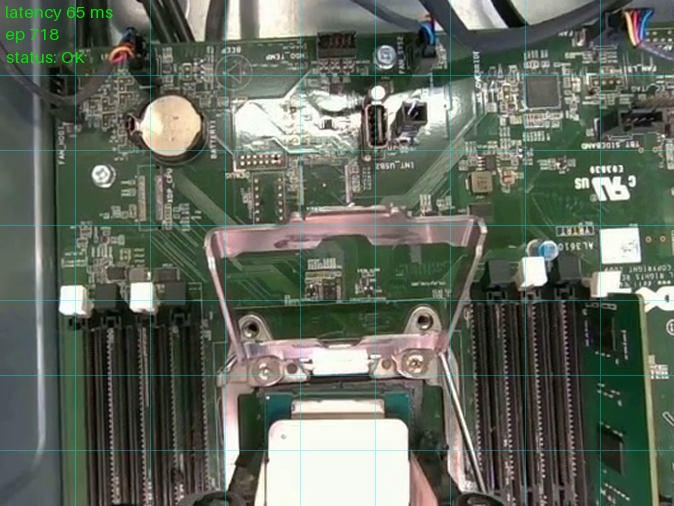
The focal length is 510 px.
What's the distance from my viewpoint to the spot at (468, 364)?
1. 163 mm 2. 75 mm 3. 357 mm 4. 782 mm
1. 163 mm
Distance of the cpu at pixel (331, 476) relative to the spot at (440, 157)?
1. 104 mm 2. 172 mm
1. 104 mm
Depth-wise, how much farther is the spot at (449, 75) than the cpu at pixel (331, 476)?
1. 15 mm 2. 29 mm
2. 29 mm
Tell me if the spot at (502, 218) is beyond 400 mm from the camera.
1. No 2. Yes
1. No
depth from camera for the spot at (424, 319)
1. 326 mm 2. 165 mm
2. 165 mm
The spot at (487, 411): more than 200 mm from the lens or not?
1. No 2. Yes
1. No
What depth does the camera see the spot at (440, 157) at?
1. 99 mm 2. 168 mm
2. 168 mm
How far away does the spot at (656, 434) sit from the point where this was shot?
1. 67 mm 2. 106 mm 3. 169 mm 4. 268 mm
3. 169 mm
